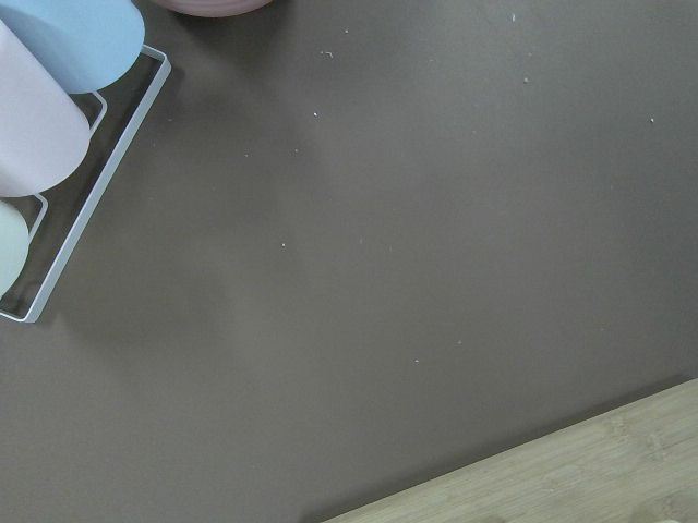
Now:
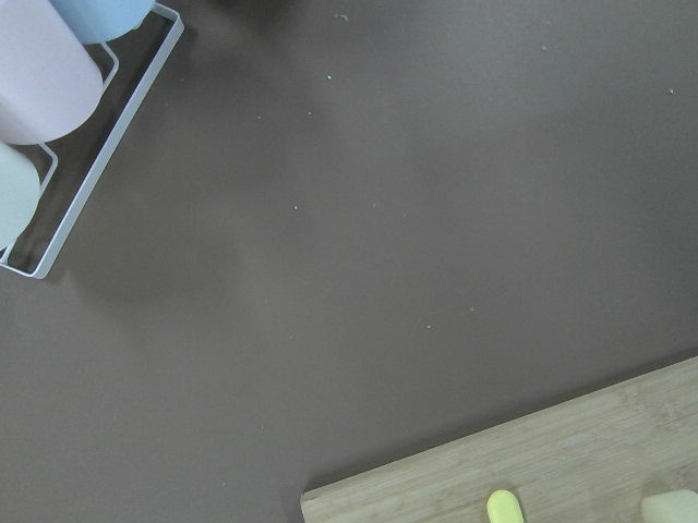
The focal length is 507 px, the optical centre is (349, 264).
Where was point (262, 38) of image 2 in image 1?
[248, 76]
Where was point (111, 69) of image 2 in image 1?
[100, 112]
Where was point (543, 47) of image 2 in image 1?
[526, 80]
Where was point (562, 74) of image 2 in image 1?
[544, 106]
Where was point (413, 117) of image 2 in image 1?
[399, 152]
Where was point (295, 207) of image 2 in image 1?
[283, 244]
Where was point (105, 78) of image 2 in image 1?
[93, 123]
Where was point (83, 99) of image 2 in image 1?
[70, 151]
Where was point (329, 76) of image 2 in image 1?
[316, 113]
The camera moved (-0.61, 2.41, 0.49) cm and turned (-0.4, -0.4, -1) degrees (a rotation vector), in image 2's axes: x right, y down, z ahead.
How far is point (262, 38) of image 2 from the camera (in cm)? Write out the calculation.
In image 1: (248, 76)
Lens distortion: small
Corrected for the turn = (248, 76) rotated by (0.4, 0.4, 1) degrees = (255, 71)
Shift in y = 71 - 38 = 33 px
Pixels from centre = 71 - 264 = -193 px
Depth = (focal length * move down - pixels from centre * move ahead) / shift = (507 * 2.41 - (-193) * 0.49) / 33 = (1221.87 - (-94.57)) / 33 = 1316.44 / 33 = 39.9 cm
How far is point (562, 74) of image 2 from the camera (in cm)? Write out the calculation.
In image 1: (544, 106)
Lens distortion: small
Corrected for the turn = (544, 106) rotated by (0.4, 0.4, 1) degrees = (551, 105)
Shift in y = 105 - 74 = 31 px
Pixels from centre = 105 - 264 = -159 px
Depth = (focal length * move down - pixels from centre * move ahead) / shift = (507 * 2.41 - (-159) * 0.49) / 31 = (1221.87 - (-77.91)) / 31 = 1299.78 / 31 = 41.9 cm
